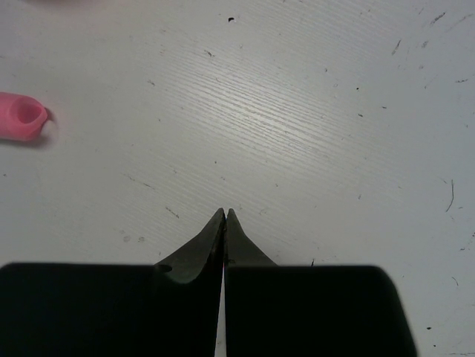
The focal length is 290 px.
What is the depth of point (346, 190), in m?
0.26
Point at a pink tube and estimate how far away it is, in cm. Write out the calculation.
Location: (24, 115)
Endpoints: (23, 95), (23, 140)
Apparent size = 140 − 95 = 45 px
True size ≈ 4.1 cm
Distance from the camera = focal length × true size ÷ apparent size = 290 × 4.1 ÷ 45 = 26.4 cm
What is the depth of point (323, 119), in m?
0.27
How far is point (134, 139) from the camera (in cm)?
28.0
